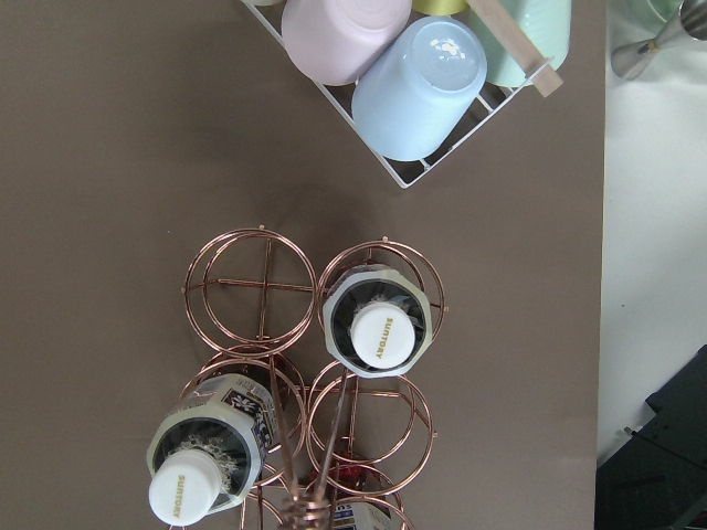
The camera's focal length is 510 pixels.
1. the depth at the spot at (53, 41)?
43.3 centimetres
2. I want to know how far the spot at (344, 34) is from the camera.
31.9 centimetres
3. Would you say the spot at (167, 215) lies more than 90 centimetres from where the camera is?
nope
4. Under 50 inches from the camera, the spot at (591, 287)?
yep
